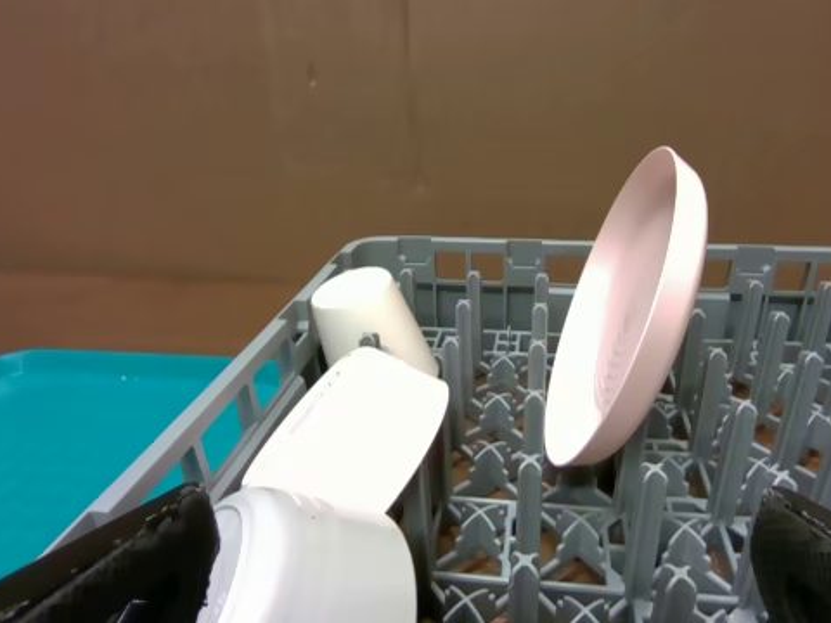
Query: tool tip to the cup, distance please
(in millimeters) Roughly is fine. Say it as you would aloud.
Result: two hundred eighty-five millimetres
Query: left or right for the bowls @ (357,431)
Result: left
Query: How far must the end effector move forward until its tips are level with the bowls? (in millimeters) Roughly is fine. Say it as you would aloud.
Result: one hundred thirty-nine millimetres
